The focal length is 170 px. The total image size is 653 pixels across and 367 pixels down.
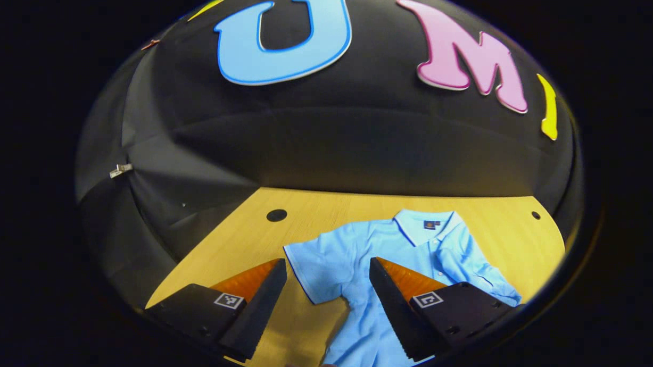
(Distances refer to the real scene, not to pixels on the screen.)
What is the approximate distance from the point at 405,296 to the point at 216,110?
18.89 inches

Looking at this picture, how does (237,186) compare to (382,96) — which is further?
(237,186)

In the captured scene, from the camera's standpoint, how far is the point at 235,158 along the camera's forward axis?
41.5 cm

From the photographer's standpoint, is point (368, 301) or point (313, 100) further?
point (313, 100)

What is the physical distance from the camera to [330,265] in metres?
0.257

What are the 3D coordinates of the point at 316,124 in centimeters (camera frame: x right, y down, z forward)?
(-1.9, -13.5, 32.4)

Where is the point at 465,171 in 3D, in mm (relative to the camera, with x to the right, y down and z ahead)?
(341, -33, 312)

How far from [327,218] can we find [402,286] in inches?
11.88

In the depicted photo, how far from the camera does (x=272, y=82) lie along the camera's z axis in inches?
10.21

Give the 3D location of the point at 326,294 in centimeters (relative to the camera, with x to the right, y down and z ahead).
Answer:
(0.0, 18.6, 20.0)

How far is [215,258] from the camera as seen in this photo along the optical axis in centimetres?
26.0

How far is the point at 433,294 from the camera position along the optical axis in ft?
0.201

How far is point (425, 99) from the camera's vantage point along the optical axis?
0.794 feet

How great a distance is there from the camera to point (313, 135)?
0.345 m

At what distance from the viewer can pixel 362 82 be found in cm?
24.9

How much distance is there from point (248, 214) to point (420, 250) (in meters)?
0.414

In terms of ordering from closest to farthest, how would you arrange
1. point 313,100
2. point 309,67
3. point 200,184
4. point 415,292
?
1. point 415,292
2. point 309,67
3. point 313,100
4. point 200,184

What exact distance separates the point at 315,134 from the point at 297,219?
22.2cm

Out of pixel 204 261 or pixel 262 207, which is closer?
pixel 204 261

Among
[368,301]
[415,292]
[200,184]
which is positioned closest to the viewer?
[415,292]

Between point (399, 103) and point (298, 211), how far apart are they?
0.356 meters

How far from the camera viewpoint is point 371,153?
355 mm

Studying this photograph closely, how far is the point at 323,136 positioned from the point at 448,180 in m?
0.328
